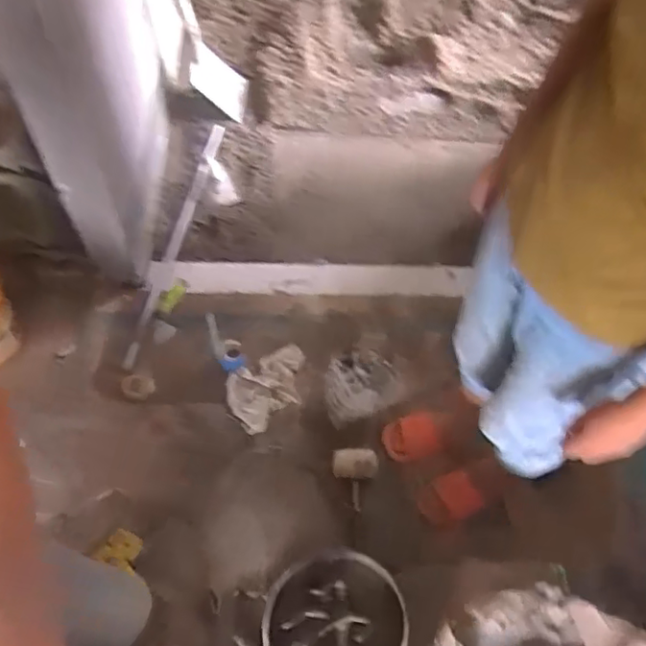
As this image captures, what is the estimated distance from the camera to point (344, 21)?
7.964 feet

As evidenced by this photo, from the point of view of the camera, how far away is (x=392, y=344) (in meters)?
1.620

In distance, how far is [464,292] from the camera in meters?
1.713

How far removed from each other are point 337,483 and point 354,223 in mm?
878

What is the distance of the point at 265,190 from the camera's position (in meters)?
1.964

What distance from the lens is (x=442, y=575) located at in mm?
1143

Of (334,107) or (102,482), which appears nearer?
(102,482)

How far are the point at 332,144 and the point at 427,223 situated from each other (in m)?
0.469

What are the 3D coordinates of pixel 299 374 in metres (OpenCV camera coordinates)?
(-0.061, 0.142, 1.541)

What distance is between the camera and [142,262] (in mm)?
1729

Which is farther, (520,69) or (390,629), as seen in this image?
(520,69)

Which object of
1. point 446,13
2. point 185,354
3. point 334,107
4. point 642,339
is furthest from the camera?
point 446,13

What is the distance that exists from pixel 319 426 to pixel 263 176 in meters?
0.923

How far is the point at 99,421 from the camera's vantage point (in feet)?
4.852

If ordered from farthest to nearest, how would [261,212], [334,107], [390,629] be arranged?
[334,107], [261,212], [390,629]

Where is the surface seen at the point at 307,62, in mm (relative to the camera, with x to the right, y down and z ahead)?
(-47, -896, 2159)

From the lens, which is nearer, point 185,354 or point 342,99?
point 185,354

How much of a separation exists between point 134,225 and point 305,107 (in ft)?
2.340

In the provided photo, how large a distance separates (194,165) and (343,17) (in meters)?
0.973

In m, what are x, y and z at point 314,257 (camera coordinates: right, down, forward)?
(-0.022, -0.188, 1.790)

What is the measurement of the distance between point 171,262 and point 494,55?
5.252 feet

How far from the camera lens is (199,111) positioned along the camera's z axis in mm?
2079

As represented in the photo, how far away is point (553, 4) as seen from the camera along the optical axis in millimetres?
2434
